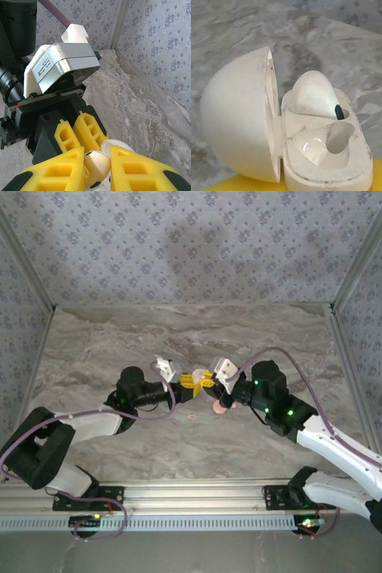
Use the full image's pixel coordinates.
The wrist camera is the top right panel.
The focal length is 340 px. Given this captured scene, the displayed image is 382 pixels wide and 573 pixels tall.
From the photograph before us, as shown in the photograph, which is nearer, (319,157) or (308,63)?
(319,157)

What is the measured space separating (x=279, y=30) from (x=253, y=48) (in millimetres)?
79

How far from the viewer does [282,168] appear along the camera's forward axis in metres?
0.08

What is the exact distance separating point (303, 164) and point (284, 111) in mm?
18

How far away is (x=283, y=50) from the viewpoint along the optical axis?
20.42 inches

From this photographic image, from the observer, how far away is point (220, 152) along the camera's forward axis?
0.07 meters

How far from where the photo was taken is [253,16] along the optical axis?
1.940 ft

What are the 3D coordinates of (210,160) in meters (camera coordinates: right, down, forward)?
(-0.072, 0.061, 0.340)

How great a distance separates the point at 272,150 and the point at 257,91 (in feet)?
0.04

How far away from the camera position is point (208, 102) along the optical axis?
0.08 meters

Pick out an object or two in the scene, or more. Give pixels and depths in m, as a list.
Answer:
- open charging case (322, 179): 0.070 m

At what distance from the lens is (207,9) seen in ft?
1.93

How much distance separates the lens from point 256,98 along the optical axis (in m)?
0.07

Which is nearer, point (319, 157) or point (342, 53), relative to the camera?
point (319, 157)

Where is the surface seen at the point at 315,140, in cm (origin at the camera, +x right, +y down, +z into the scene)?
(0.7, 1.0, 7.8)

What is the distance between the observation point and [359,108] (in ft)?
1.42

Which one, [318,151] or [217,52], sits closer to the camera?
[318,151]

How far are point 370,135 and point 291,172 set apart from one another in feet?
1.11
